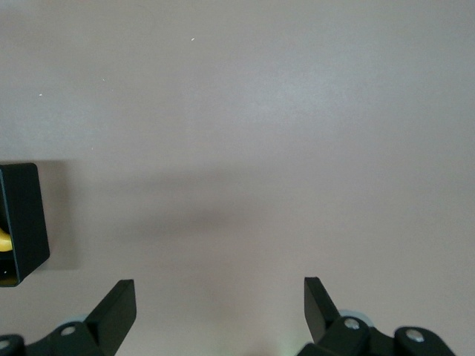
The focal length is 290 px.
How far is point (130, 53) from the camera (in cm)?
57.4
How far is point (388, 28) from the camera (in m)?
0.544
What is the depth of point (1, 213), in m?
0.601
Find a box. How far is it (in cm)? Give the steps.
Position in the image: (22, 215)
Endpoints: (25, 163), (25, 278)
Size in the image = 278 - 163 = 115 px
True size ≈ 22.8 cm
Distance = focal length · true size / size in the image = 290 · 22.8 / 115 = 57.5 cm
